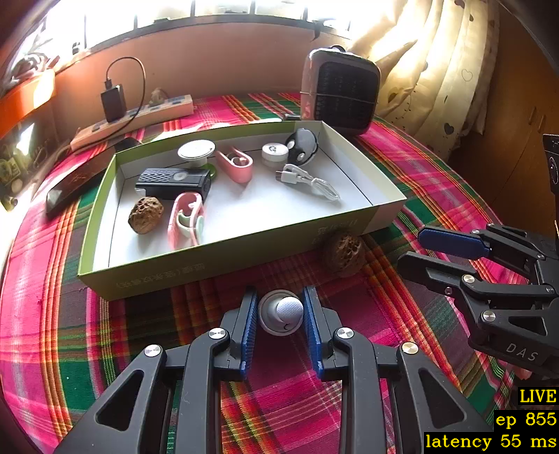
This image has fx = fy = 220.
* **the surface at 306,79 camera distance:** 9 in.
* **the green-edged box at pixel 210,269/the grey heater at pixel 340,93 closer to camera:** The green-edged box.
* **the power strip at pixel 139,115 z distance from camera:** 11 in.
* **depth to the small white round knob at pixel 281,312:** 4 in.
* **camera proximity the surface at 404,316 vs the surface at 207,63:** The surface at 404,316.
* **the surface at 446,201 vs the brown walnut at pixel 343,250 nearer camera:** The brown walnut at pixel 343,250.
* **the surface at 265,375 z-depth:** 4 in.
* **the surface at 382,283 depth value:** 6 in.
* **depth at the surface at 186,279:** 5 in.
